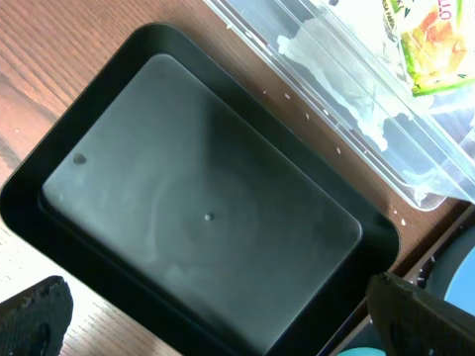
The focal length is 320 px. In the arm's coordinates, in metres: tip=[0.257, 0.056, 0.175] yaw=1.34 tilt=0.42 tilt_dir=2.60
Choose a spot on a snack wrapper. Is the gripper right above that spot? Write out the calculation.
Snack wrapper: pixel (430, 25)
Going straight down, the gripper lands at: (186, 206)
Error right in the picture ≈ 0.176 m
Error up in the picture ≈ 0.142 m
Picture right, in the arm's axes = (cos(yaw), sin(yaw)) = (cos(1.34), sin(1.34)) = (0.229, 0.973)
Picture up, in the arm's axes = (-sin(yaw), cos(yaw)) = (-0.973, 0.229)
Move = error right * picture right + error up * picture up = 0.176 * (0.229, 0.973) + 0.142 * (-0.973, 0.229) = (-0.098, 0.204) m
New position = tip + move = (0.257, 0.056) + (-0.098, 0.204) = (0.159, 0.260) m
Length of the move = sqrt((-0.098)^2 + 0.204^2) = 0.226 m
Lined up (within 0.02 m)? 0.226 >= 0.02, so no
